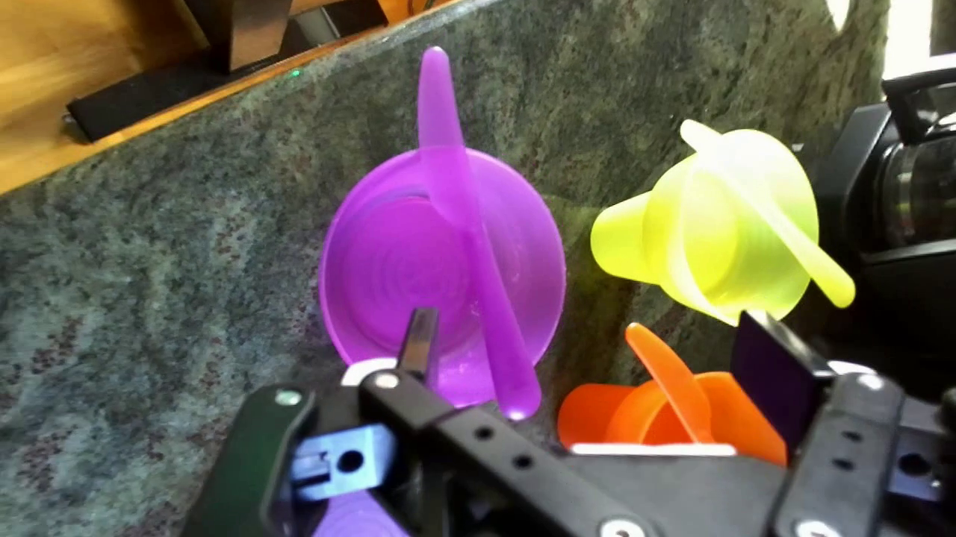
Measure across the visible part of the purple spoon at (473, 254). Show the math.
True size ~ 16.4 cm
Opposite edges: (421, 66), (520, 419)
Size in pixels = sqrt((520 - 421)**2 + (419 - 66)**2) = 367 px
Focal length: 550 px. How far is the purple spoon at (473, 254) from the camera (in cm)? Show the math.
Depth = focal length * true size / size in pixels = 550 * 16.4 / 367 = 24.6 cm
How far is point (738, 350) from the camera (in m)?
0.16
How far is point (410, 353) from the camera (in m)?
0.13
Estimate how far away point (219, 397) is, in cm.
32.4
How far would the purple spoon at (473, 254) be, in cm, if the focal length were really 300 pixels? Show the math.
Depth = focal length * true size / size in pixels = 300 * 16.4 / 367 = 13.4 cm
